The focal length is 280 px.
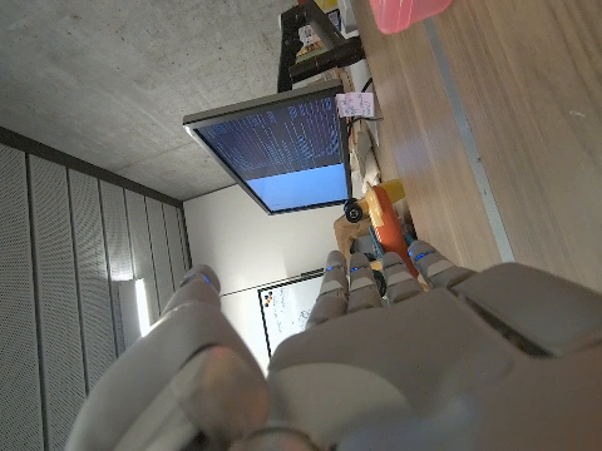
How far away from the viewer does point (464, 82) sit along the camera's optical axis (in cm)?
23.0

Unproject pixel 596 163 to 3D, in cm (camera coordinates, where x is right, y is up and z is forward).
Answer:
(13.7, 2.6, 13.3)

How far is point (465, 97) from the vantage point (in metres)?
0.233

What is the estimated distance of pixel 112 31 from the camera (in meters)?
1.054

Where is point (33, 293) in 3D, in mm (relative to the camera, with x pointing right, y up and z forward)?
(-1197, -282, 1208)

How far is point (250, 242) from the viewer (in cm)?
247.0

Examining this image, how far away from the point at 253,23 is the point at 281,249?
1.585m

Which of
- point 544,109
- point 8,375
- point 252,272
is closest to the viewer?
point 544,109

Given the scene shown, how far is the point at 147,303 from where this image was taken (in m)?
1.832

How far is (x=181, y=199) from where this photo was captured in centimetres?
251.5

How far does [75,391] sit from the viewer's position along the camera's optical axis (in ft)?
4.034

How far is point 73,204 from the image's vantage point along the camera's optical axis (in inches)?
60.73

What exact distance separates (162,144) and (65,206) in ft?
1.983

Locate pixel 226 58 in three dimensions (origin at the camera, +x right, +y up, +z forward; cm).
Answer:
(-33.9, 69.4, 128.7)

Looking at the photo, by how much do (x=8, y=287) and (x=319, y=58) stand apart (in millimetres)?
1475

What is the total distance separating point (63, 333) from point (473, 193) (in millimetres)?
1706

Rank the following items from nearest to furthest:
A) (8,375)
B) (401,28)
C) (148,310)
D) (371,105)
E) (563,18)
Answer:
1. (563,18)
2. (401,28)
3. (371,105)
4. (8,375)
5. (148,310)

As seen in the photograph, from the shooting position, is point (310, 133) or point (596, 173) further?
point (310, 133)

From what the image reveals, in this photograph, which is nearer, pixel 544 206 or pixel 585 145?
pixel 585 145

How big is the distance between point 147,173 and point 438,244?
2.085 m

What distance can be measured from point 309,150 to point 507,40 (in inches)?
24.40

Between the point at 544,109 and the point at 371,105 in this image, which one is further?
the point at 371,105

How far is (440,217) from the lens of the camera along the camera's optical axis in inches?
13.87
